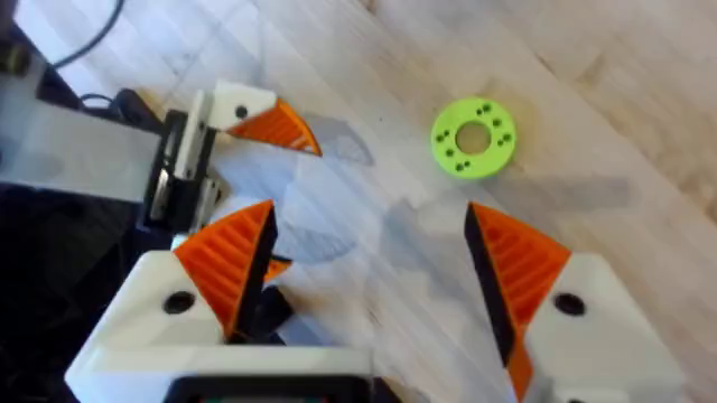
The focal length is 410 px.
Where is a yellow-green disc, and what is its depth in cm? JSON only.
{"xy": [482, 111], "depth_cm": 43.5}
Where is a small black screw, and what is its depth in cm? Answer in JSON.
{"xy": [180, 301], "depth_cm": 16.3}
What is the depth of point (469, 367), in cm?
47.0
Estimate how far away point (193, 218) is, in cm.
33.7
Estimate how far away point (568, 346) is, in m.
0.11
